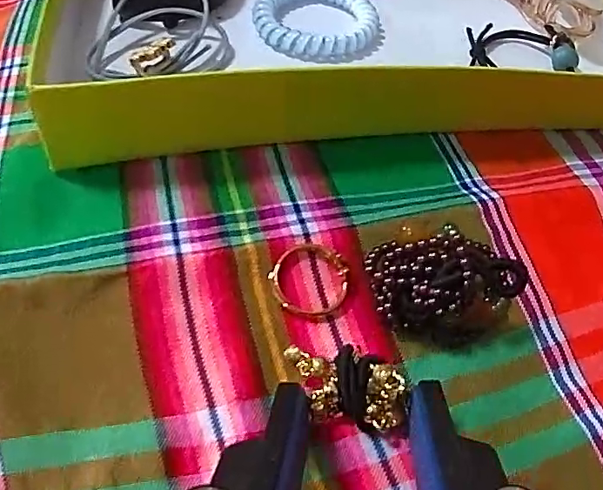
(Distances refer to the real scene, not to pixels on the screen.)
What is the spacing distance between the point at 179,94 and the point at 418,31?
12.7 cm

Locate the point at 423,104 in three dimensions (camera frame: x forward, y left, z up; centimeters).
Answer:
(17.1, -4.0, 4.7)

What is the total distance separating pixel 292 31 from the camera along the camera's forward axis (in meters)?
0.197

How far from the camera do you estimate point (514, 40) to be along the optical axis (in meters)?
0.232

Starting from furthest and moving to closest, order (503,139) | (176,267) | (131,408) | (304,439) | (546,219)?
(503,139) → (546,219) → (176,267) → (131,408) → (304,439)

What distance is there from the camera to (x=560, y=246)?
16.5 cm

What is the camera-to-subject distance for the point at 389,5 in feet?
0.768

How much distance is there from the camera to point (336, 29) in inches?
8.53

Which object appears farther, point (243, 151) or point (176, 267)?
point (243, 151)

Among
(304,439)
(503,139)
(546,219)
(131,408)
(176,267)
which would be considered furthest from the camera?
(503,139)

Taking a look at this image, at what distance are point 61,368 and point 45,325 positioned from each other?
13 millimetres

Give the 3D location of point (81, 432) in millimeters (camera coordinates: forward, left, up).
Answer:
(118, 55, -45)

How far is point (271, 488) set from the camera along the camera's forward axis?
8.0 centimetres

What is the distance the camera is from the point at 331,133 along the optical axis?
176 millimetres

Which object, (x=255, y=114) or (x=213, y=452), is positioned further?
(x=255, y=114)

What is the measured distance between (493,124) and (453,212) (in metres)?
0.048

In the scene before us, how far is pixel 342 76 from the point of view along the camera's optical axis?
0.154m

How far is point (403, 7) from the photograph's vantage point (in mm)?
235

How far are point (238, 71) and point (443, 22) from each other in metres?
0.133

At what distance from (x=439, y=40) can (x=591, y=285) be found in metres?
0.128

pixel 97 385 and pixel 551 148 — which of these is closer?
pixel 97 385

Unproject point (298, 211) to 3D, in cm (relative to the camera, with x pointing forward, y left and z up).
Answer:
(16.1, 0.1, 1.0)

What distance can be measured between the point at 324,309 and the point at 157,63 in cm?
10.7
